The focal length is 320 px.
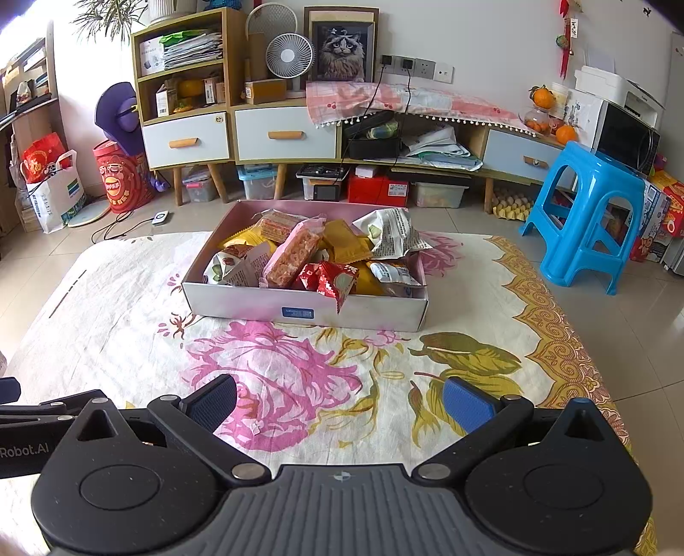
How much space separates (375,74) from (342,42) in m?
0.194

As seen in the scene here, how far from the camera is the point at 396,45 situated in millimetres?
963

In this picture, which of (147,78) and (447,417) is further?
(147,78)

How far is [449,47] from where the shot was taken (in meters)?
0.950

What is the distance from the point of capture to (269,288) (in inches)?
11.83

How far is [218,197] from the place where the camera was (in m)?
1.254

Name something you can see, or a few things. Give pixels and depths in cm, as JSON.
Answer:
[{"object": "cloth", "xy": [128, 299], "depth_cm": 35.1}, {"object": "snack box", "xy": [306, 306], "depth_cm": 30.7}]

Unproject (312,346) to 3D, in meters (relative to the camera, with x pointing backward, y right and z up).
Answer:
(-0.308, -0.030, -0.043)

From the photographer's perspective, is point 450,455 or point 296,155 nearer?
point 450,455

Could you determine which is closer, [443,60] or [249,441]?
[249,441]

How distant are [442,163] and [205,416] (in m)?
1.163

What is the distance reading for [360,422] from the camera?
9.88 inches

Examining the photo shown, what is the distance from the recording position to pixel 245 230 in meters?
0.380

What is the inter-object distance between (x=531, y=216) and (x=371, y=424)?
3.844ft

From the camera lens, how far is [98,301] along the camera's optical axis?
0.345m

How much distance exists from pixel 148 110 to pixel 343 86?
76.9 cm

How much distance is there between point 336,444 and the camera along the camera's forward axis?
23.6cm

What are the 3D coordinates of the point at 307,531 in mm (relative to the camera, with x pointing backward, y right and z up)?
(-40, -6, -36)
